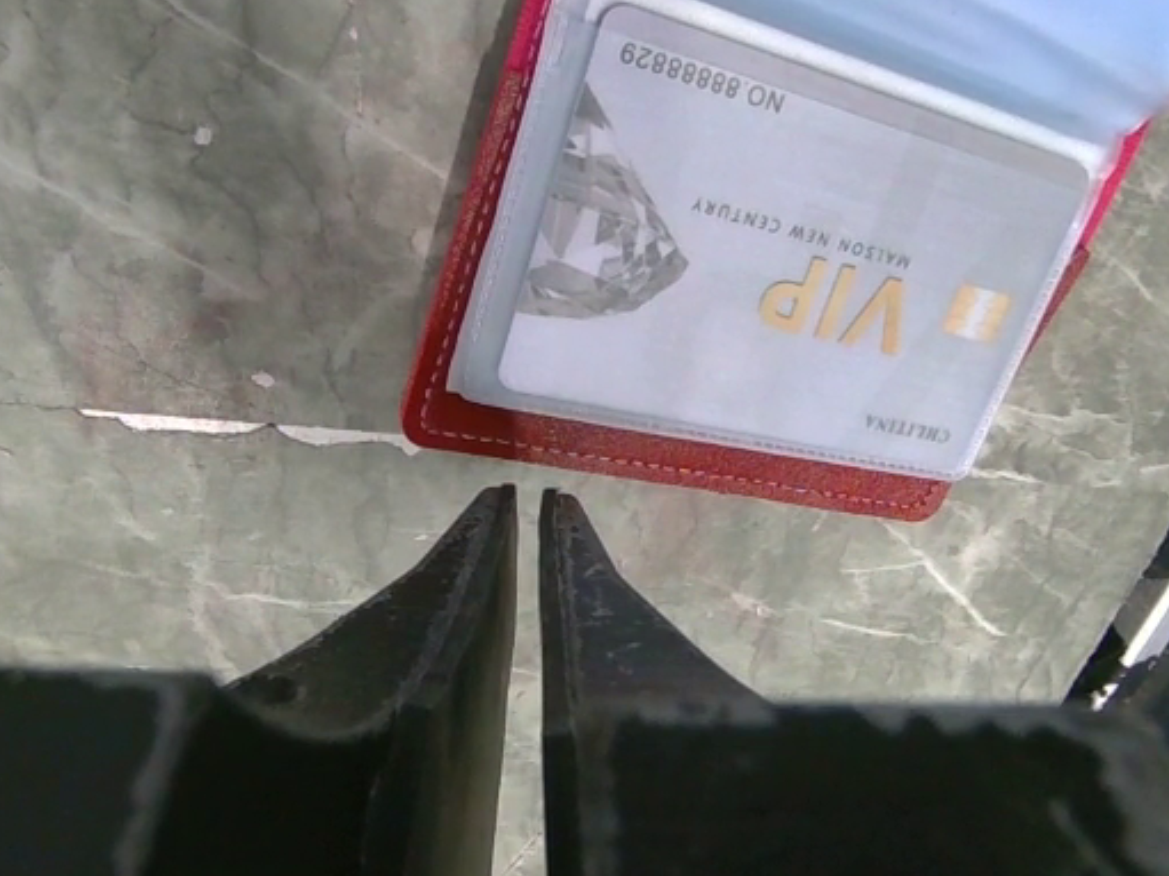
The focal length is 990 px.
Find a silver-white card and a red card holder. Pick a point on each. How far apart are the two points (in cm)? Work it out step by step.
Silver-white card: pixel (804, 241), depth ≈ 14.5 cm
Red card holder: pixel (447, 424), depth ≈ 15.1 cm
Gap across the image ≈ 6.0 cm
Depth gap = 15.1 - 14.5 = 0.6 cm
Total distance = √(gap across the image² + depth gap²) = √(6.0² + 0.6²) = 6.0 cm
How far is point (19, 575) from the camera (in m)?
0.152
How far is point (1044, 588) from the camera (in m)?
0.217
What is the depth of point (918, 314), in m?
0.157
